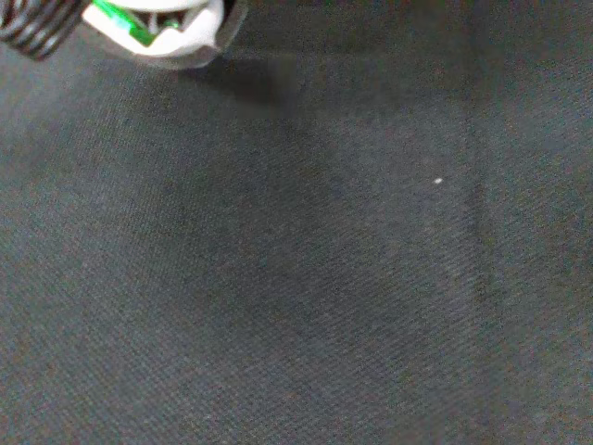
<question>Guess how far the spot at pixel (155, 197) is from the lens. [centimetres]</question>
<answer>11.3</answer>
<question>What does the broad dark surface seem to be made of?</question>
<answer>Woven fabric</answer>
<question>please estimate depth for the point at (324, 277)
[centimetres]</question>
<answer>10.2</answer>
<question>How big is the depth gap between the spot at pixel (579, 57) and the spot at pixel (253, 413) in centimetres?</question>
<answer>3.3</answer>
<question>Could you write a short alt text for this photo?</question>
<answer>A dark surface with a tiny pale speck, and part of a white and green object with a dark coiled item at the top left.</answer>
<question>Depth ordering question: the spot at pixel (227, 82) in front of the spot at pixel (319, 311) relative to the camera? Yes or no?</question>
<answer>no</answer>
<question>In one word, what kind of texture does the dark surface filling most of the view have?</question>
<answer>Woven</answer>
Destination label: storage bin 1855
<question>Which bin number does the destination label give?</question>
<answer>Bin 1855</answer>
